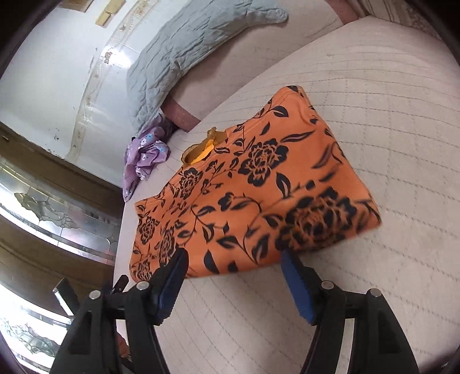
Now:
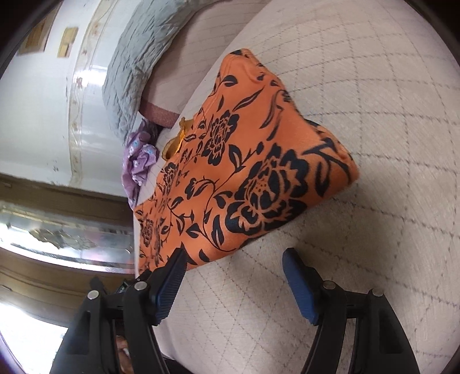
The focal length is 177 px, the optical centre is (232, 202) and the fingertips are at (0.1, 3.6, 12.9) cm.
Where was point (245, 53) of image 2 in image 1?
[300, 91]
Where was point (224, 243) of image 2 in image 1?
[264, 259]
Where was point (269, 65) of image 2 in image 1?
[315, 108]
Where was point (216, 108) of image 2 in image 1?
[260, 132]
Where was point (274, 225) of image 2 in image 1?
[316, 248]
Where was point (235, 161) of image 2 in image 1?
[283, 189]
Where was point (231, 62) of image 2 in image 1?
[287, 96]
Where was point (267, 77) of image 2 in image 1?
[320, 123]
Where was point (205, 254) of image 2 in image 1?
[236, 265]
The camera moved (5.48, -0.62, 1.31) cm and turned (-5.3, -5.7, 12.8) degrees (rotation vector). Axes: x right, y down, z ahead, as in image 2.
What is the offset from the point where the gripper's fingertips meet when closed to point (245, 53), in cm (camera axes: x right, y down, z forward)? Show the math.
In image 1: (300, 91)
Lens distortion: too large to triangulate
Depth by eye ≈ 16.0 cm
Right of the camera ≈ 1.6 cm
Down from the camera ≈ -18.5 cm
Offset = (right, down, depth) − fingertips = (1.6, -18.5, 16.0) − (0.1, 3.6, 12.9) = (1.5, -22.1, 3.1) cm
Between the fingers? no
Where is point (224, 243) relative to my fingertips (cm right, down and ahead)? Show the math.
In image 1: (264, 259)
Lens distortion: small
Corrected for the turn = (264, 259) rotated by (5.3, 5.7, -12.8) degrees = (292, 232)
Shift in x = 292 − 224 = 68 px
Pixels from centre = 292 − 232 = 60 px
Depth = (focal length × move right − pixels from centre × move ahead) / shift = (177 × 5.48 − 60 × 1.31) / 68 = (969.96 − 78.6) / 68 = 891.36 / 68 = 13.1 cm
Right of the camera = (x − centre x) × depth / focal length = (224 − 232) × 13.1 / 177 = -0.6 cm
Down from the camera = (y − centre y) × depth / focal length = (243 − 202) × 13.1 / 177 = 3.0 cm
Offset = (right, down, depth) − fingertips = (-0.6, 3.0, 13.1) − (0.1, 3.6, 12.9) = (-0.7, -0.6, 0.2) cm
Between the fingers? yes
